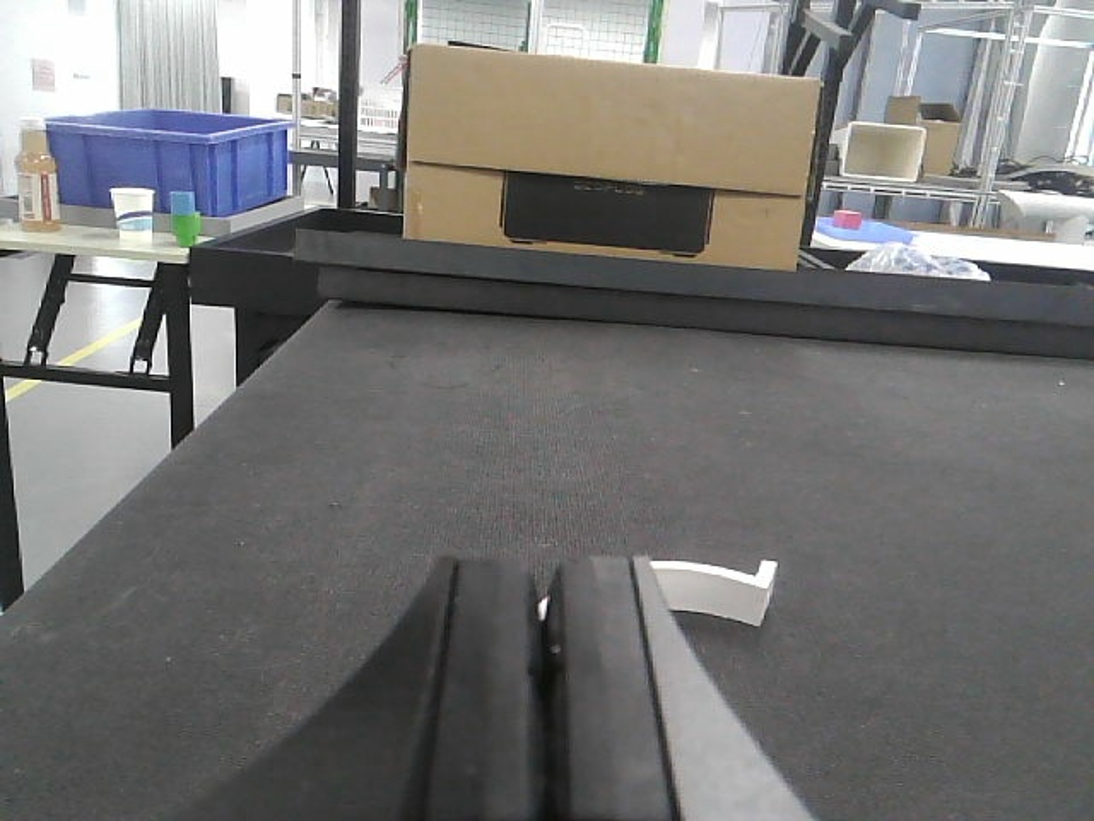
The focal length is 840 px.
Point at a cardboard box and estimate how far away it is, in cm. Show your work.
Pixel: (571, 154)
Edge pixels: (404, 140), (807, 176)
Apparent span = √((807 - 404)² + (176 - 140)²) = 405 px
Actual span ≈ 45.8 cm
Depth = focal length · actual span / apparent span = 840 · 45.8 / 405 = 95.0 cm
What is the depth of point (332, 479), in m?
0.539
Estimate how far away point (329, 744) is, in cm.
7.6
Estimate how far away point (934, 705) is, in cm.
36.9
